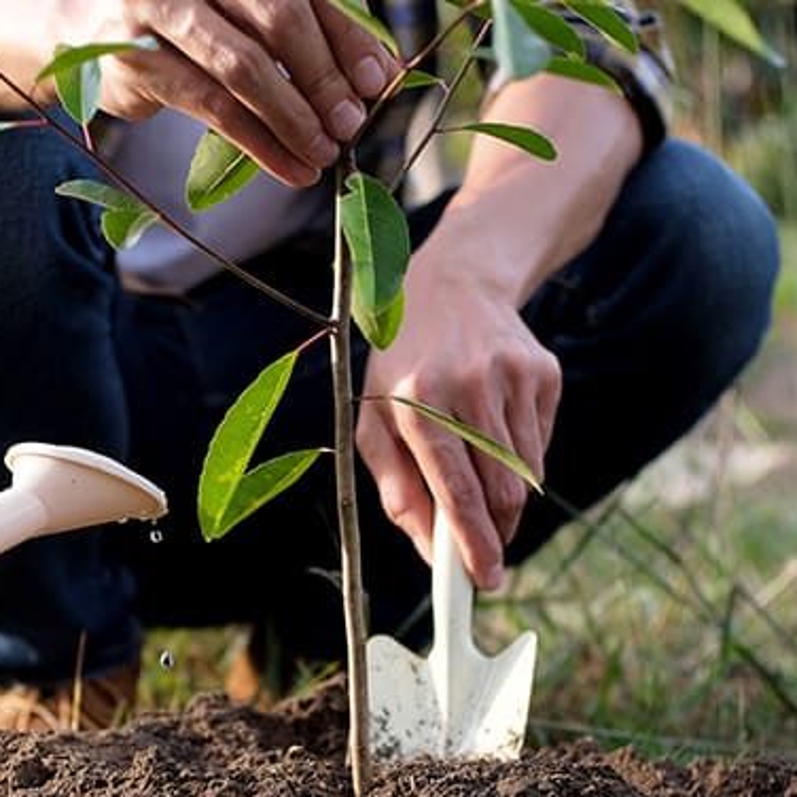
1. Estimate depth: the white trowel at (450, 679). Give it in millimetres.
1314 millimetres
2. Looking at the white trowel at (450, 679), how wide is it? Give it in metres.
0.077 metres
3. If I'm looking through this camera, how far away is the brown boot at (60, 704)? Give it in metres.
1.492 metres
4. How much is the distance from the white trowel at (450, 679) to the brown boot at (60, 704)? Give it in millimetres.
271 millimetres
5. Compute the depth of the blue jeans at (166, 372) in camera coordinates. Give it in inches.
61.9 inches
